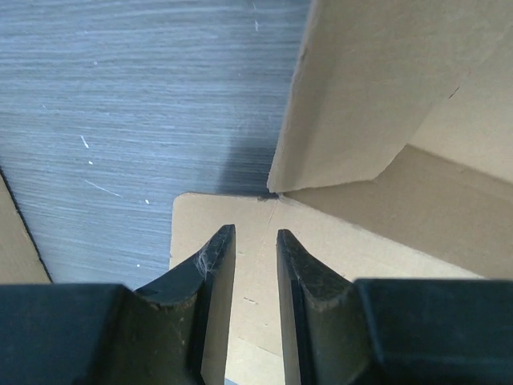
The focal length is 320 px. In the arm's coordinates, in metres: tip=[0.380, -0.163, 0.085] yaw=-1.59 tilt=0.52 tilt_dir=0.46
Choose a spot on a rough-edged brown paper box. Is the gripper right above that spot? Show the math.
Rough-edged brown paper box: at (393, 170)
Spot straight below the gripper: (261, 213)
Offset right in the picture: about 0.066 m
Offset up in the picture: about 0.019 m
Picture right, in the arm's axes = (cos(yaw), sin(yaw)) = (cos(-1.59), sin(-1.59)) = (-0.019, -1.000)
Picture up, in the arm's axes = (-sin(yaw), cos(yaw)) = (1.000, -0.019)
Move = offset right * picture right + offset up * picture up = 0.066 * (-0.019, -1.000) + 0.019 * (1.000, -0.019) = (0.018, -0.066) m
New position = tip + move = (0.380, -0.163) + (0.018, -0.066) = (0.398, -0.229) m
Length of the move = sqrt(0.018^2 + (-0.066)^2) = 0.068 m
Lined up (within 0.02 m)? 0.068 >= 0.02, so no
